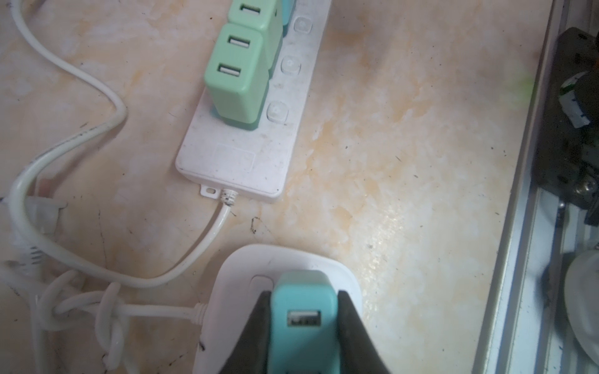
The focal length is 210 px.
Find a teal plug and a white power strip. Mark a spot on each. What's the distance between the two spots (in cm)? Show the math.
Teal plug: at (304, 349), depth ≈ 7.5 cm
White power strip: at (229, 157), depth ≈ 15.2 cm
Gap in the image plane ≈ 9.1 cm
Depth gap = 15.2 - 7.5 = 7.7 cm
Distance = √(gap in the image plane² + depth gap²) = √(9.1² + 7.7²) = 11.9 cm
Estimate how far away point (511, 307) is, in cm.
17.6
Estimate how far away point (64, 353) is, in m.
0.142
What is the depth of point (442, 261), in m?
0.180
